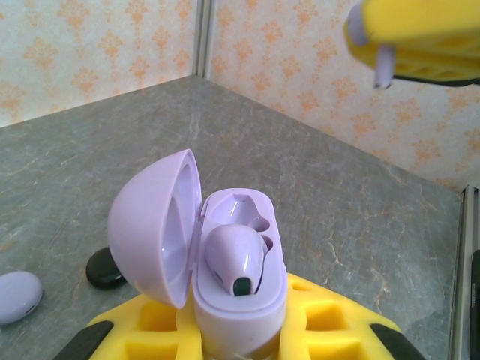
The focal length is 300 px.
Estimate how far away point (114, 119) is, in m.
0.574
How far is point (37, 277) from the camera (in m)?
0.307
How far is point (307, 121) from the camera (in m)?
0.753
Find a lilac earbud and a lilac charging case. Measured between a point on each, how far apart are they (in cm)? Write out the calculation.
Lilac earbud: pixel (235, 249), depth ≈ 5.7 cm
Lilac charging case: pixel (160, 226), depth ≈ 5.3 cm
Difference in the image plane ≈ 1.4 cm
Depth difference = 5.7 - 5.3 = 0.4 cm
Straight-line distance = √(difference in the image plane² + depth difference²) = √(1.4² + 0.4²) = 1.5 cm
